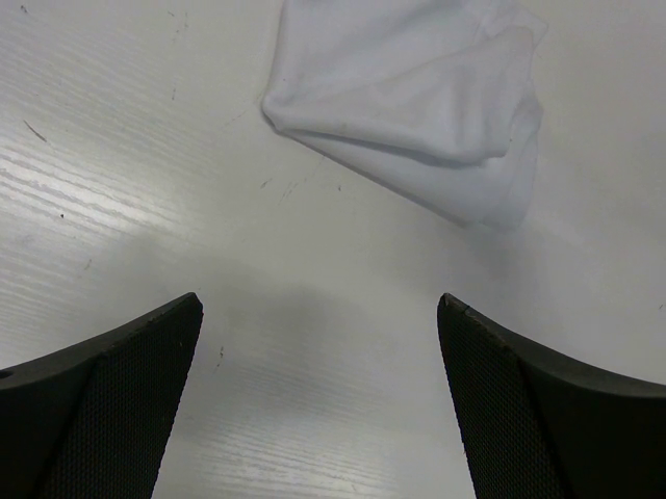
Does the point at 177,121 lie farther from the camera than the point at 5,320?
A. Yes B. No

A

Does the point at 145,77 lie farther from the camera than the point at 117,474?
A. Yes B. No

A

Does the point at 220,99 lie farther from the camera than the point at 50,398?
A. Yes B. No

A

How far into the scene is the point at 7,181, counting from the camera?
A. 122.2cm B. 35.2cm C. 18.9cm D. 65.6cm

C

Between the point at 117,474 and the point at 7,181, what's the distance?
A. 31.2cm B. 58.8cm C. 16.5cm

C

How far is the point at 145,77 from the point at 220,99?
A. 4.0cm B. 6.2cm

A

